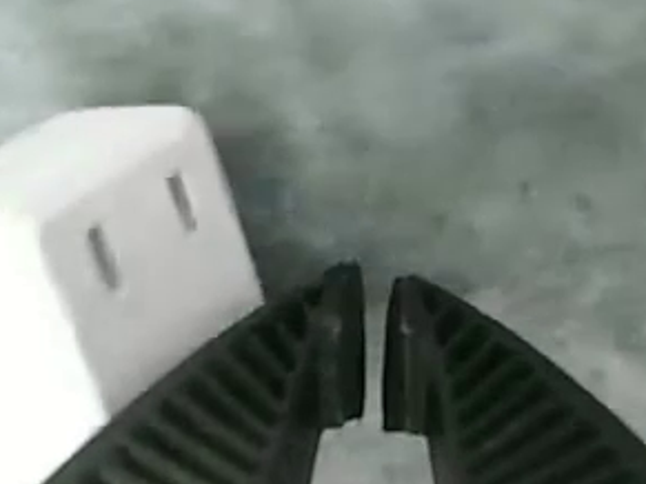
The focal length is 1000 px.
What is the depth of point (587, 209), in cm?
12.3
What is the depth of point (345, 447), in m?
0.13
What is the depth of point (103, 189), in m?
0.10
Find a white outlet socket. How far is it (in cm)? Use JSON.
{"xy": [78, 276], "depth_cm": 9.5}
